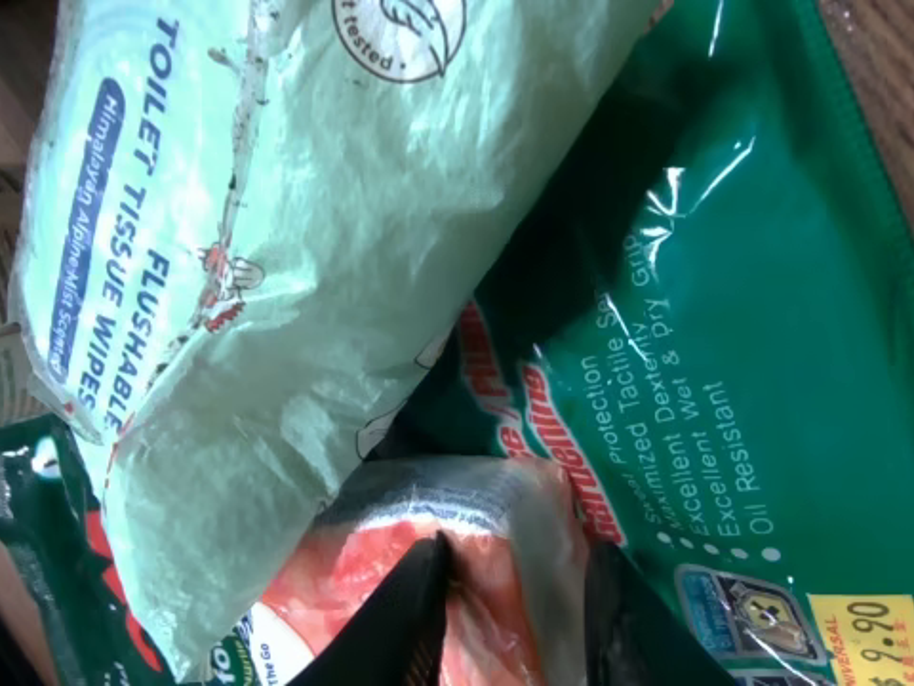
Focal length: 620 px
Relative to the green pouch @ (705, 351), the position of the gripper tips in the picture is lower.
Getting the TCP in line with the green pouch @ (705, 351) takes 1.0in to the right and 1.4in up.
